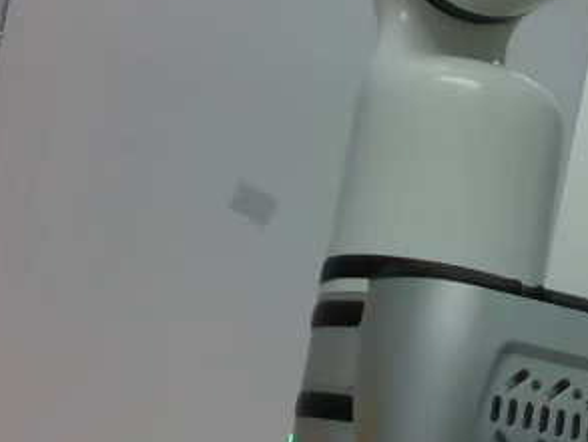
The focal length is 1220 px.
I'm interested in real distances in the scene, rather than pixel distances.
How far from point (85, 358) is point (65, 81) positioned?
0.189 meters

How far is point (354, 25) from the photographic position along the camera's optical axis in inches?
32.38

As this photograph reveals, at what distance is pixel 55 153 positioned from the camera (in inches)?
33.34

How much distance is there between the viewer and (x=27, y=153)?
2.785ft

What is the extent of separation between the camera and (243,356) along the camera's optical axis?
0.820 metres

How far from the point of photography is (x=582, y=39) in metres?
0.801

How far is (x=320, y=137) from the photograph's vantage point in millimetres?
822

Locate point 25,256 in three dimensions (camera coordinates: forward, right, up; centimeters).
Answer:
(84.6, -18.2, -2.4)

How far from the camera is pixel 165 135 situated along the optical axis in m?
0.837

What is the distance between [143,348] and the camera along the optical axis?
0.831 metres

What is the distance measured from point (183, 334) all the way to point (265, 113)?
15.9cm

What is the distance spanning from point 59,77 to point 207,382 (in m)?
0.232

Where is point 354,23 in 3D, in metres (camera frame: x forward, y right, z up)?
(0.823, 0.041, 0.134)

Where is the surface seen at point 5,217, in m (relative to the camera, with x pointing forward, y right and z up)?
(0.849, -0.196, 0.002)

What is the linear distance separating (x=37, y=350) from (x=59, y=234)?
80 mm

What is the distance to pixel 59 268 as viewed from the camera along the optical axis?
842 mm
